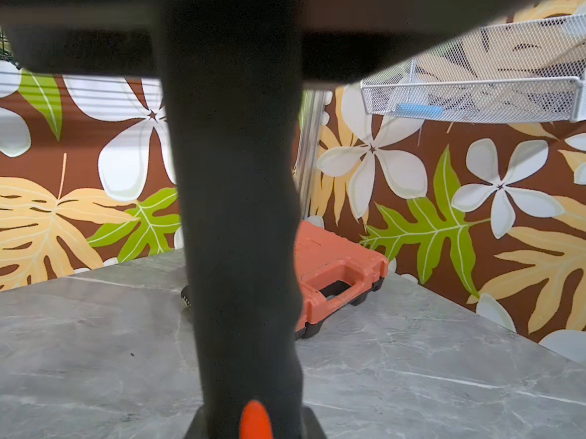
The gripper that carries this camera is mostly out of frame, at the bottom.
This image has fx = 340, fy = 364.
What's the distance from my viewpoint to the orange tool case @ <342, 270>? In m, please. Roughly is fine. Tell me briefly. Roughly 0.50m.
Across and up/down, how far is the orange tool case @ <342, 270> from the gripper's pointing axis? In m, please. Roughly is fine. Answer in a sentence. Go 0.13m right and 0.18m down.
